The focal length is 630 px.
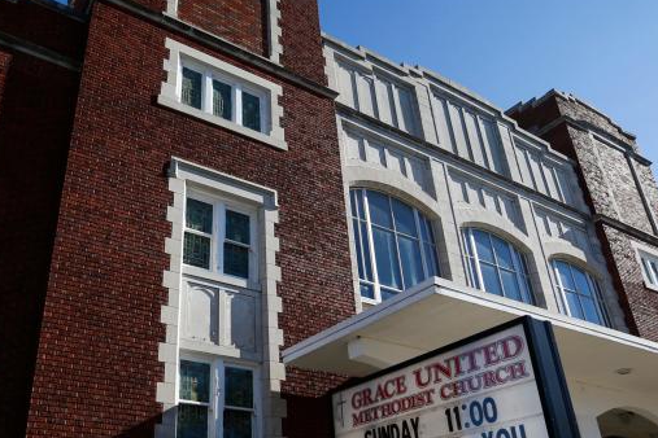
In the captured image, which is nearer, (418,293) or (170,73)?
(418,293)

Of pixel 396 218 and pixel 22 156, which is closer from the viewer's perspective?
pixel 22 156

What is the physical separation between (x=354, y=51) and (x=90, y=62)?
863cm

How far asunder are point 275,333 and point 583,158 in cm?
1707

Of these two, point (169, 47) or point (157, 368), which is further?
point (169, 47)

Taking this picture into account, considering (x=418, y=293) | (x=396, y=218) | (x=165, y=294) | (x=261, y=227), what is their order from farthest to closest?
(x=396, y=218) > (x=261, y=227) > (x=165, y=294) > (x=418, y=293)

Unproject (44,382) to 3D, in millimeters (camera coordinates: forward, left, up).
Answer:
(8290, 3943, -2281)

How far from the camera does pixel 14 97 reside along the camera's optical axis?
10.9 meters

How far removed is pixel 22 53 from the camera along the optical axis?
37.8ft

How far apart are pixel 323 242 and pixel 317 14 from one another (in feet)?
23.6

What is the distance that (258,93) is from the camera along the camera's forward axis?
14.0 m

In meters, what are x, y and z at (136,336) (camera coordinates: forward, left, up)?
(9.39, 2.97, -1.81)

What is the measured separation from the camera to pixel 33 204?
1012cm

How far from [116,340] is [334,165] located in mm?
6786

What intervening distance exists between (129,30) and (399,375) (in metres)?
8.91

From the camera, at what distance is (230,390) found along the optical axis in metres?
10.1

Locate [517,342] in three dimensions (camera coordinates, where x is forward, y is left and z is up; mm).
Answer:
(6405, -1814, -1219)

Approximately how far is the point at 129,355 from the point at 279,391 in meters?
2.60

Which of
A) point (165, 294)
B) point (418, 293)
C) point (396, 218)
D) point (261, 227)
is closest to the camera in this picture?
point (418, 293)

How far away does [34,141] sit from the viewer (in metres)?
10.7

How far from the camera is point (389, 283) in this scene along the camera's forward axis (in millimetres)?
14719

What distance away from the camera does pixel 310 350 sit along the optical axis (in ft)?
31.9

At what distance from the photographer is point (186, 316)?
10.2 meters
